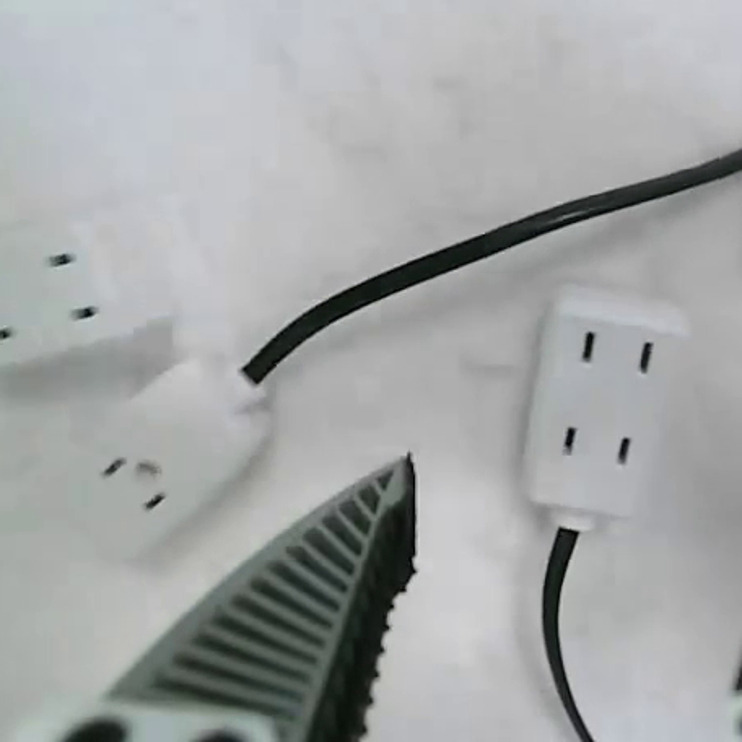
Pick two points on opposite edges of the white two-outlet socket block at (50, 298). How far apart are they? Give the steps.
True size: about 2.7 cm
Opposite edges: (39, 226), (59, 355)
Size in the image = sqrt((59 - 39)^2 + (355 - 226)^2) = 131 px
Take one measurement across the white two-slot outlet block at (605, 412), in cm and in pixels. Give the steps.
True size: about 2.9 cm
Opposite edges: (533, 398), (661, 424)
Size in the image = sqrt((661 - 533)^2 + (424 - 398)^2) = 131 px
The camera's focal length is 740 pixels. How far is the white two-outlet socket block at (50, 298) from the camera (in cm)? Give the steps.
Depth = focal length * true size / size in the image = 740 * 2.7 / 131 = 15.3 cm
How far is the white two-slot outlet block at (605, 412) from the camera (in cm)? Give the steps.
Depth = focal length * true size / size in the image = 740 * 2.9 / 131 = 16.4 cm
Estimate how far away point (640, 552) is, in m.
0.179
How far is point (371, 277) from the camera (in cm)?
15.4
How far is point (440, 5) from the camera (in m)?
0.134
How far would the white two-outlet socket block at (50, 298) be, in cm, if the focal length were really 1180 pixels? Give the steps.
Depth = focal length * true size / size in the image = 1180 * 2.7 / 131 = 24.3 cm
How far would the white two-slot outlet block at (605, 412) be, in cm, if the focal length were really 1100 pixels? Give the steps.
Depth = focal length * true size / size in the image = 1100 * 2.9 / 131 = 24.4 cm
